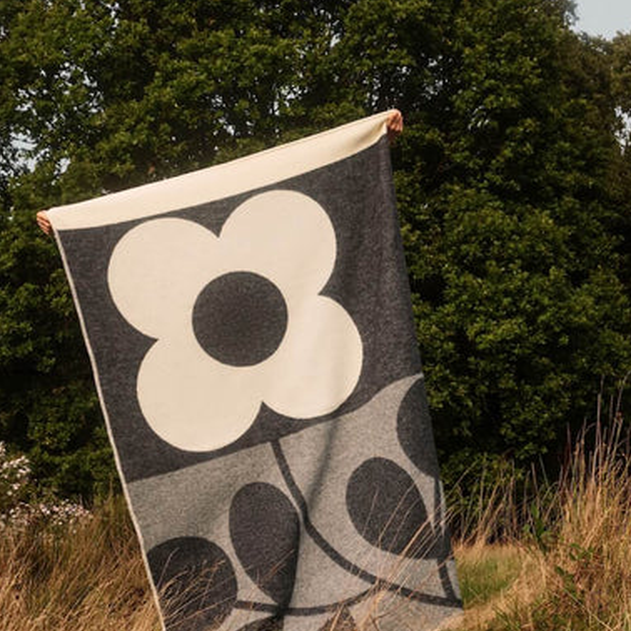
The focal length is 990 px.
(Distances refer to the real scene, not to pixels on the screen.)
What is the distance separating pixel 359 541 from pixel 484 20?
10.6 m

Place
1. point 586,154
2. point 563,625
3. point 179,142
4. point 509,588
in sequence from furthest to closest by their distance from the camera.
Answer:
1. point 586,154
2. point 179,142
3. point 509,588
4. point 563,625

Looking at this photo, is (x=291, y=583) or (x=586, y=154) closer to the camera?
(x=291, y=583)

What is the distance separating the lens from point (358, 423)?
12.9 ft

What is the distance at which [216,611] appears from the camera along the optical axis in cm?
380

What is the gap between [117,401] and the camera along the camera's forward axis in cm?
392

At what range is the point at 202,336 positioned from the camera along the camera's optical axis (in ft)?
13.0

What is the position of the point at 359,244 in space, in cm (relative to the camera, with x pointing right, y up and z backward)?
(18, 29, -406)

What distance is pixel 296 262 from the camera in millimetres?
4020

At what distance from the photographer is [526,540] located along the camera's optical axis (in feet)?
13.9

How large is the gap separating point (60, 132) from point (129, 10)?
1.90 meters

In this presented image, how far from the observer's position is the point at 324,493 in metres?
3.89

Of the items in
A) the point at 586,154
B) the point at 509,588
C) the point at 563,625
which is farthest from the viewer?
the point at 586,154

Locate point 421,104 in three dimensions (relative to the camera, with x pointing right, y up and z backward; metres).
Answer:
(1.48, 2.96, -13.72)

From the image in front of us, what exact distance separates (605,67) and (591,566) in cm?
1780

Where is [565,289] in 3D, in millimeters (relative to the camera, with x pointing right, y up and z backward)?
(3073, 320, -12111)

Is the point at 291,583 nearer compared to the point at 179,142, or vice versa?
the point at 291,583

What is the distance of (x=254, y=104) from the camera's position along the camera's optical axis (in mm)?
12027

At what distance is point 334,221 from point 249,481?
1102mm

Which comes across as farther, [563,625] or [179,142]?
[179,142]

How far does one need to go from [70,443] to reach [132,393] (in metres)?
9.31

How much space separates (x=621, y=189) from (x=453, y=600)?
14968 mm

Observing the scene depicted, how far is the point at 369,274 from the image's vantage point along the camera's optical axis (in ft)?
13.3
